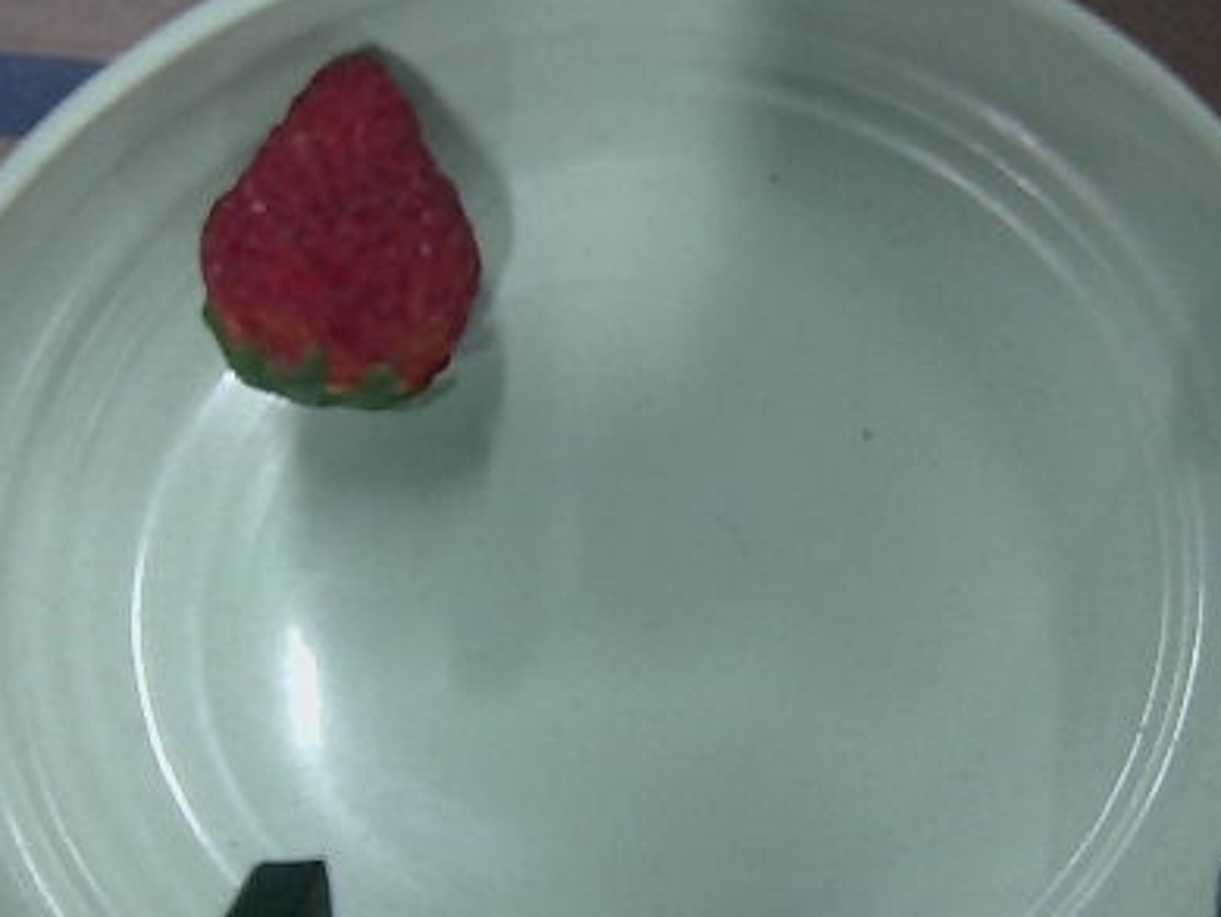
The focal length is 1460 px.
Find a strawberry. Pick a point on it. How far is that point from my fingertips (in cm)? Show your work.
Where the fingertips would meet: pixel (772, 891), depth ≈ 15.9 cm
Strawberry: pixel (339, 258), depth ≈ 16.0 cm
Forward = object depth − fingertip depth = 16.0 − 15.9 = 0.1 cm
Right of the fingertips ≈ -4.7 cm
Down from the fingertips ≈ -6.9 cm
Total distance = √(forward² + right² + down²) = √(0.1² + (-4.7)² + (-6.9)²) = 8.3 cm
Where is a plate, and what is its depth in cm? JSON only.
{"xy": [777, 696], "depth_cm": 20.3}
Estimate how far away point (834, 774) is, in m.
0.208
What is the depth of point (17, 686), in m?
0.184
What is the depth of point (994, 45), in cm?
16.3
